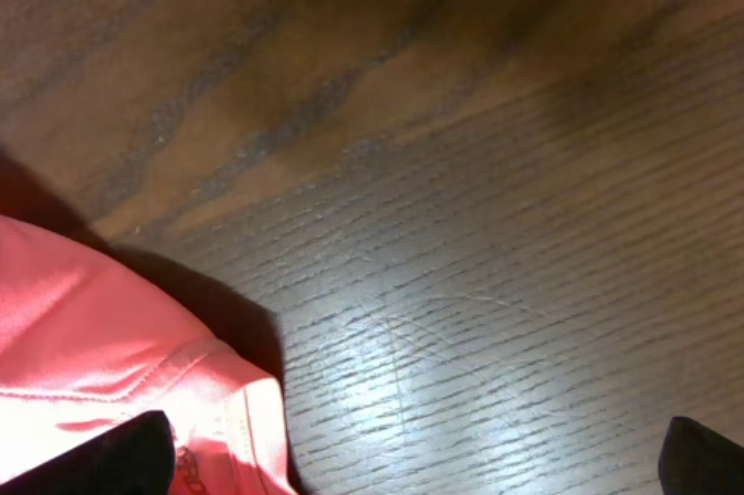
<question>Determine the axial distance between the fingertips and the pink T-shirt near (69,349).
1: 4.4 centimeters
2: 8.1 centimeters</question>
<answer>1</answer>
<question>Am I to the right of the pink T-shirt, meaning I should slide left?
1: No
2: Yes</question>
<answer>2</answer>
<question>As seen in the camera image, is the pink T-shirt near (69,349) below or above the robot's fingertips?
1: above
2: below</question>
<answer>1</answer>
